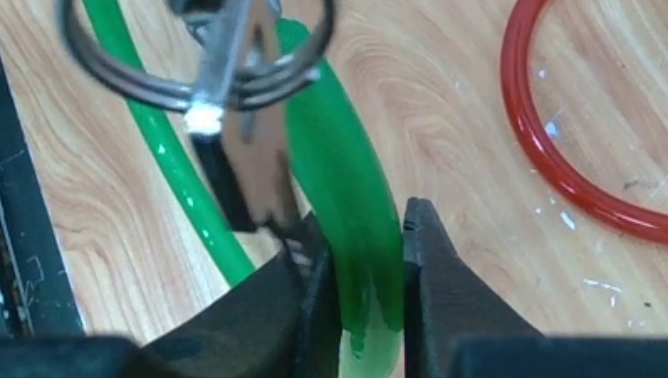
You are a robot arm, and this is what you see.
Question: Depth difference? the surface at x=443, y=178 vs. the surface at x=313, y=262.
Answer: Approximately 216 mm.

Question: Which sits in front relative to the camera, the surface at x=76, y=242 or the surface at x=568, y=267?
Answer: The surface at x=568, y=267.

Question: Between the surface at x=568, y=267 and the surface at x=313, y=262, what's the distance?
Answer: Approximately 222 mm.

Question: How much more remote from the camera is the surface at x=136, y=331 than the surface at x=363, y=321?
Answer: Approximately 203 mm.

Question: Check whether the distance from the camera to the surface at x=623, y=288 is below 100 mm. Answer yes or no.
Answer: No.

